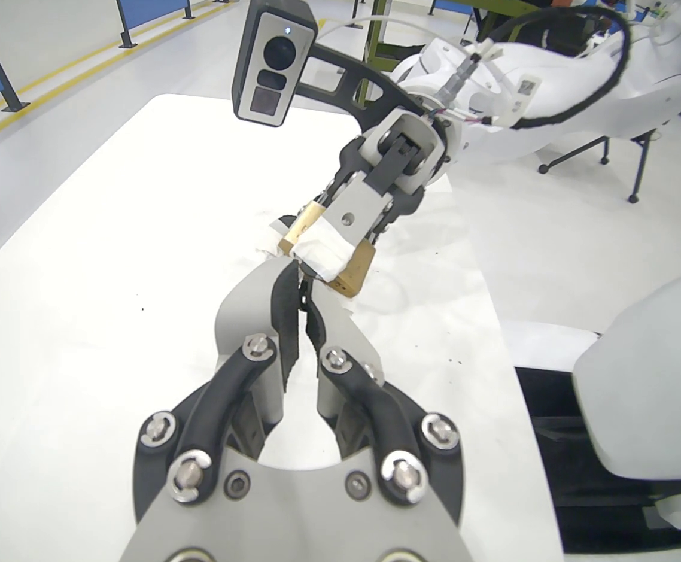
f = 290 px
What is the depth value of the thin dark key located at (303,292)? Measure in cm. Leave out the unit. 12.4
Which is the more faraway one, the brass padlock located at (356,272) or pixel (84,96)? pixel (84,96)
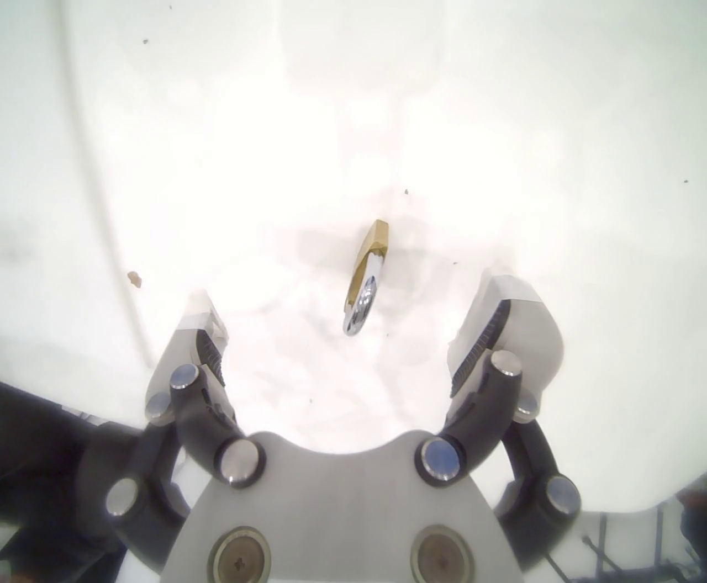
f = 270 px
What is the depth value of the small brass padlock located at (374,242)? Measure in cm. Leave out the unit. 12.2
Which is the more faraway one, pixel (256,36) or pixel (85,393)? pixel (85,393)
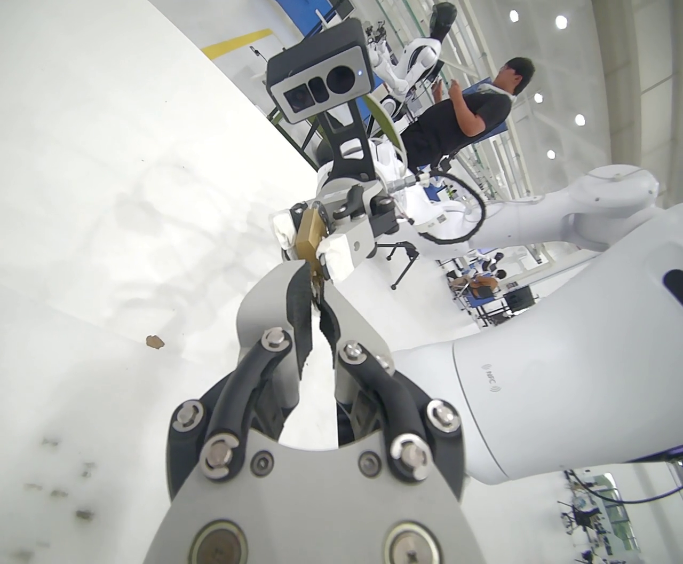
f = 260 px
What is the depth value of pixel (265,355)? Measure in cm. Leave out the unit. 8.1
Which is the more faraway one, pixel (180,89) or the key located at (317,274)? pixel (180,89)
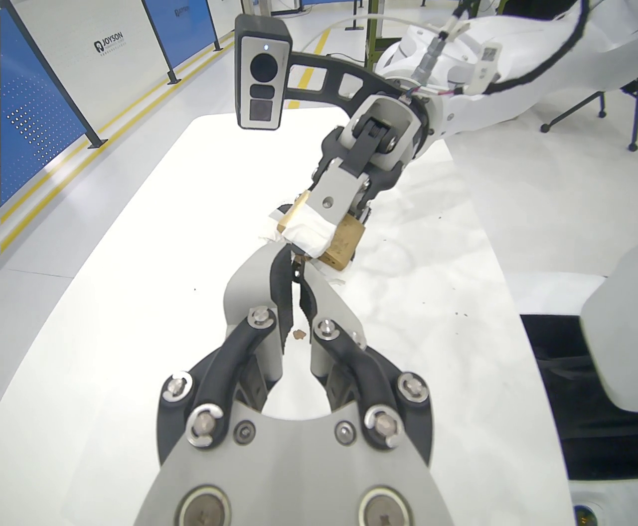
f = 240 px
What is the depth value of the padlock located at (345,242)? Measure in cm. Leave out the unit. 13.6
Which is the more faraway one, pixel (517,462) or pixel (285,69)? pixel (517,462)
